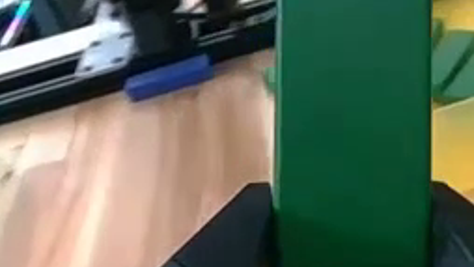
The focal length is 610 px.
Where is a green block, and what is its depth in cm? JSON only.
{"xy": [353, 30], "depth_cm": 9.3}
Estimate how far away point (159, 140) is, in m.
0.473
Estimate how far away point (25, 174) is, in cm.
48.3
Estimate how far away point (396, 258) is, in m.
0.090
